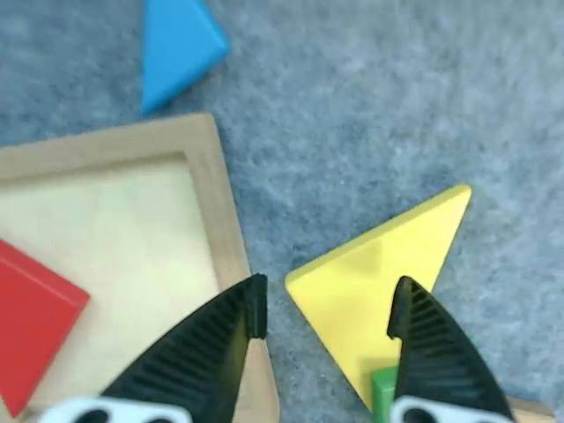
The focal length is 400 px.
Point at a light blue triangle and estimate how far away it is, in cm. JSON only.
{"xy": [187, 41], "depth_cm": 11.3}
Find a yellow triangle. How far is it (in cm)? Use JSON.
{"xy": [341, 291], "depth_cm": 13.6}
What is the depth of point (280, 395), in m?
0.16
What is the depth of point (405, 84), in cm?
12.2
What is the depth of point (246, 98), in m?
0.13
